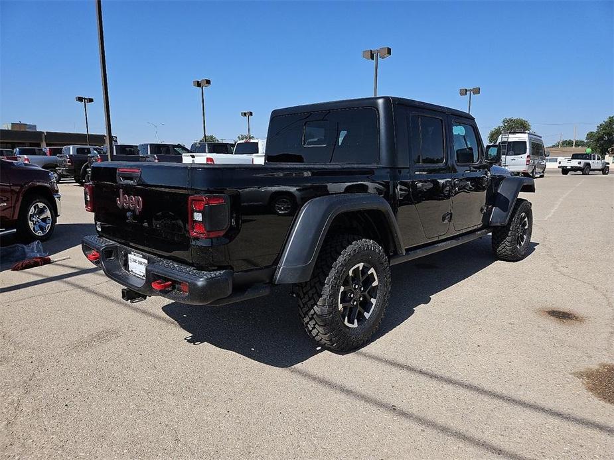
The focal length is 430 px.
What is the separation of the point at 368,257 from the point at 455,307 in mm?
1478

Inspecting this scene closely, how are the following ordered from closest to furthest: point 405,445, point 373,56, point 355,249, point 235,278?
point 405,445
point 235,278
point 355,249
point 373,56

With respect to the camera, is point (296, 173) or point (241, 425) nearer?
point (241, 425)

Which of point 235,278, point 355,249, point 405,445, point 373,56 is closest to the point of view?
point 405,445

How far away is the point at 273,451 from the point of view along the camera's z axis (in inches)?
87.0

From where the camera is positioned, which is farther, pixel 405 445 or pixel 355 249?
pixel 355 249

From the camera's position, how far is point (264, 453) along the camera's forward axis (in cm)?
220

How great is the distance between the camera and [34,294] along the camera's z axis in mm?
4617

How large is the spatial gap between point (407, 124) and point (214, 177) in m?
2.14

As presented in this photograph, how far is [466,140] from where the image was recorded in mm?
4996

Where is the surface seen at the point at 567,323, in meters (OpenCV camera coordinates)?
(2.36, 0.85, 3.88)

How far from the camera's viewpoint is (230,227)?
2.61 m

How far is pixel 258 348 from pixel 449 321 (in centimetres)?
178

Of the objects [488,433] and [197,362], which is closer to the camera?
[488,433]

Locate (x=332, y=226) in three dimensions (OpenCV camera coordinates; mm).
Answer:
(207, -29, 3418)

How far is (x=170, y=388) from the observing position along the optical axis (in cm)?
280

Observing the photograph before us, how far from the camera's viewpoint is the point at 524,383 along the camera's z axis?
2.86m

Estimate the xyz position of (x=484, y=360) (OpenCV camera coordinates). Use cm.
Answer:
(132, 97, 318)

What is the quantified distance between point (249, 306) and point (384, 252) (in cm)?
149

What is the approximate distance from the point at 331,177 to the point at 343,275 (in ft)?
2.41

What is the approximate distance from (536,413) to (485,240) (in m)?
5.63

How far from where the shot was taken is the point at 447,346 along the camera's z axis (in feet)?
11.2

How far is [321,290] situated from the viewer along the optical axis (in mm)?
3064
